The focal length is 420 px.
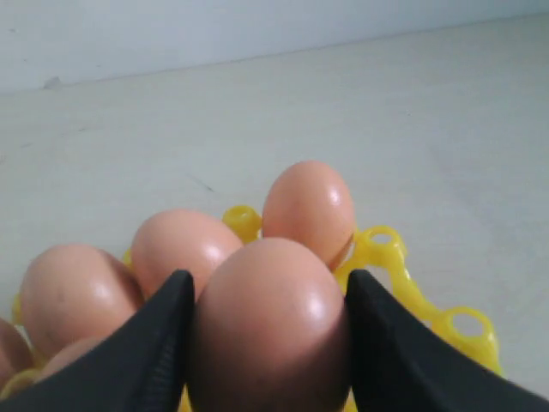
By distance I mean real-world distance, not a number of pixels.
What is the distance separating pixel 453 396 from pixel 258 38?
44.8 cm

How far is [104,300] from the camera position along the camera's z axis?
0.523 feet

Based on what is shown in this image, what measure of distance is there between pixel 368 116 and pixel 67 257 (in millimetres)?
257

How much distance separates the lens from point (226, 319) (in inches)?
3.66

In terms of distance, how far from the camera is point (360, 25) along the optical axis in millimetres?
474

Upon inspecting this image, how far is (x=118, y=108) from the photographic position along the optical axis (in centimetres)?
40.9

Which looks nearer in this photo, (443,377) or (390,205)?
(443,377)

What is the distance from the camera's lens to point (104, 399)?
0.203ft

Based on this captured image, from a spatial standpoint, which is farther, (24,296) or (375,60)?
(375,60)

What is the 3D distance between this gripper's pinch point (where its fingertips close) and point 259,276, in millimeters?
26

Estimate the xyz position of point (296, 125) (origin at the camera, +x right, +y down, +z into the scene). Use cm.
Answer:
(1.9, -5.1, 34.9)

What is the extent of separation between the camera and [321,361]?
9.0 cm

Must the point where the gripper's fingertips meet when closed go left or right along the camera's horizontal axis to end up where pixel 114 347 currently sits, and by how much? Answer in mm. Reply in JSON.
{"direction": "left", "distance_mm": 29}

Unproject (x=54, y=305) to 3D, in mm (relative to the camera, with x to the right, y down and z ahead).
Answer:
(-80, 43, 156)

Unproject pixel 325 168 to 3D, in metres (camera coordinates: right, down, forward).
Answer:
(0.024, -0.008, 0.192)

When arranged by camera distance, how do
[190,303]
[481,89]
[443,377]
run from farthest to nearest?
[481,89]
[190,303]
[443,377]

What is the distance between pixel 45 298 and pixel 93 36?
0.356m

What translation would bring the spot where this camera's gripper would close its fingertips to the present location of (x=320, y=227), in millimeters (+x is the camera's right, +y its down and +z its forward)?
(21, -15, 59)

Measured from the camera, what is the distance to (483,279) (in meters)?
0.211

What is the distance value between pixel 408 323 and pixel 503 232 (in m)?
0.178

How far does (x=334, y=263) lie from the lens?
185 mm

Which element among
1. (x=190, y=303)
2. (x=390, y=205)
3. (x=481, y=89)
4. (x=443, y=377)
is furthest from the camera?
(x=481, y=89)

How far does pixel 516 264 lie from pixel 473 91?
7.59 inches

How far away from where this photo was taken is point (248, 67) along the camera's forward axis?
0.452 meters

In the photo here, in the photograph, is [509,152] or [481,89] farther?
[481,89]

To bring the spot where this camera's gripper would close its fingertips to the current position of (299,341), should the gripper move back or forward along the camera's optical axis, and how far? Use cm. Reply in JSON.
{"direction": "back", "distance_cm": 3.1}
